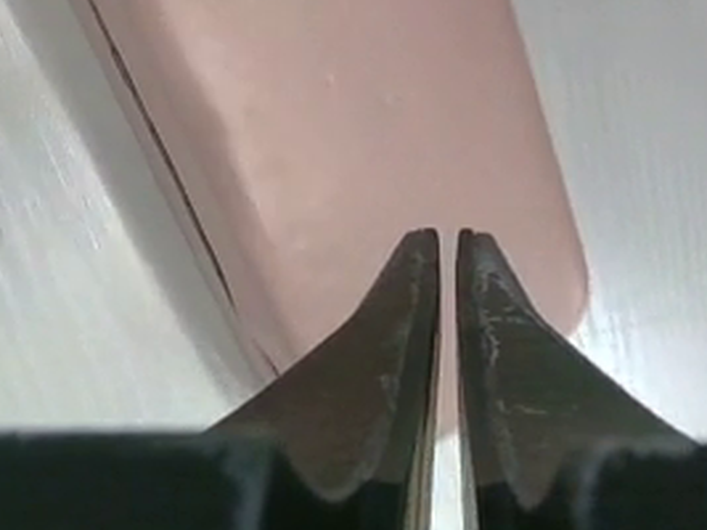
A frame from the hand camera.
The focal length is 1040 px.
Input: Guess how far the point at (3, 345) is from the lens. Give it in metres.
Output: 0.192
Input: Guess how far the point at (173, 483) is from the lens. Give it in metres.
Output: 0.035
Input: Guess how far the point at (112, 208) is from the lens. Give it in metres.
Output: 0.194
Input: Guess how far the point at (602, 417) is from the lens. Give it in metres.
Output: 0.083
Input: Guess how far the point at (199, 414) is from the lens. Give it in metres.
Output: 0.220
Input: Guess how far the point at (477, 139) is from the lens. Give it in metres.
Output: 0.198
